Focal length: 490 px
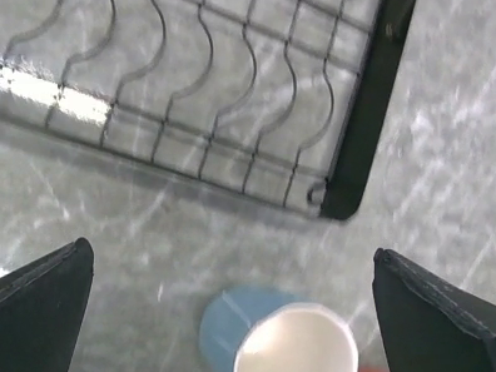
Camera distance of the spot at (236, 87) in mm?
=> about 386 millimeters
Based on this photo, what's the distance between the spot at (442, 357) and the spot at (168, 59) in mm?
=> about 316 millimeters
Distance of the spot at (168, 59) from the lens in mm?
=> about 367 millimeters
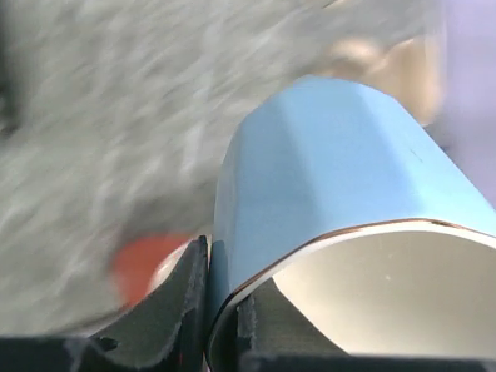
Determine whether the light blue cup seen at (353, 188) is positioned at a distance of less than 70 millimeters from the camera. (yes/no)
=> no
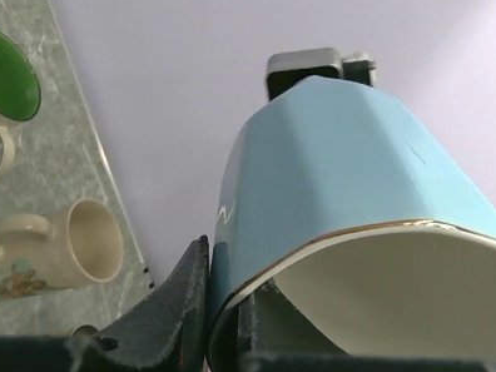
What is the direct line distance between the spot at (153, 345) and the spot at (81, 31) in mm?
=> about 905 millimeters
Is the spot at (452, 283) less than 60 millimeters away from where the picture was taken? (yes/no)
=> no
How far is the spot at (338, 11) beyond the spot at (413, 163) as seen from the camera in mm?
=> about 644 millimeters
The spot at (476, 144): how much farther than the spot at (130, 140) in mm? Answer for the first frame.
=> about 116 millimeters
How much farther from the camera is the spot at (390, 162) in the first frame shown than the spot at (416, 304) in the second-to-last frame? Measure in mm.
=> 286 millimeters
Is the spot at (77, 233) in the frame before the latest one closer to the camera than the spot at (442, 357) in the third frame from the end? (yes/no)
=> no
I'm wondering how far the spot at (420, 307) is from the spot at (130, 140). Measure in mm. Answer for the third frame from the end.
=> about 286 millimeters
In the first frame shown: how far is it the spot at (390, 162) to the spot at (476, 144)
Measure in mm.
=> about 103 millimeters
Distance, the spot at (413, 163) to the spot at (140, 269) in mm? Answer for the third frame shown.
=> about 774 millimeters
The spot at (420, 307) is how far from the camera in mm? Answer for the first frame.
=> about 107 millimeters
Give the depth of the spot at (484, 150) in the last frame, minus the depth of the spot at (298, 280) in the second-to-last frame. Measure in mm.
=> 598 millimeters
